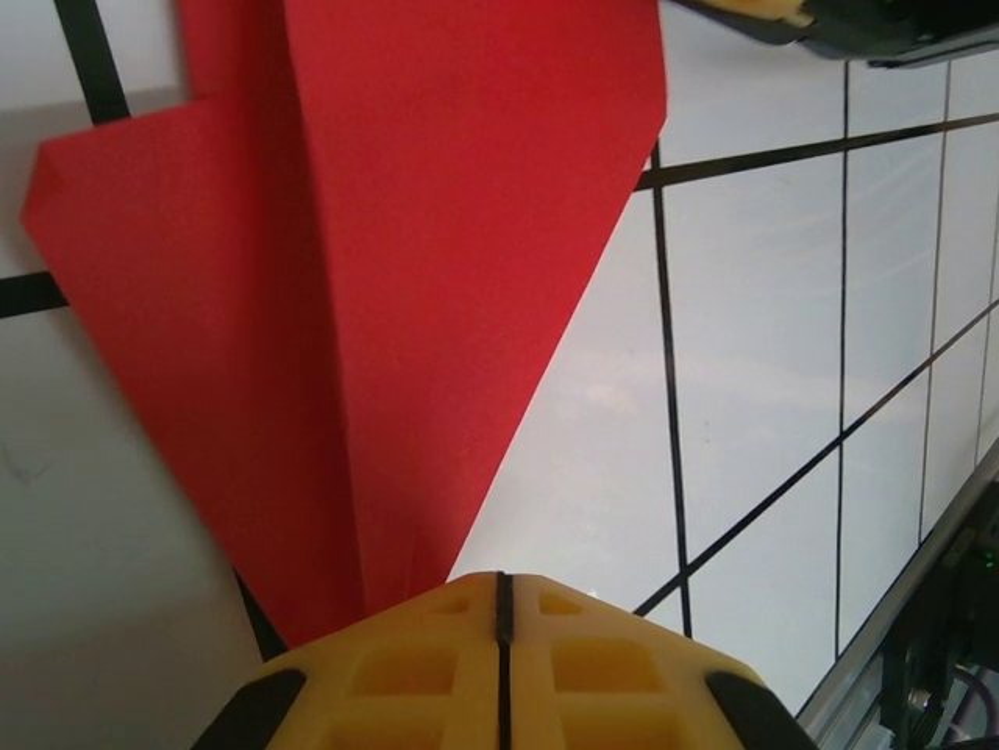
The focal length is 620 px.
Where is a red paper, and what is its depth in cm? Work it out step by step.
Pixel: (323, 266)
Opposite edges: (80, 134), (548, 358)
Size in the image = √((548 − 80)² + (358 − 134)²) = 519 px
Actual size ≈ 7.7 cm
Depth = focal length × actual size / size in the image = 620 × 7.7 / 519 = 9.2 cm
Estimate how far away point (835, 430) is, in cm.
21.7
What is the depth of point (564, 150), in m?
0.111
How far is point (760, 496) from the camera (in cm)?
18.5
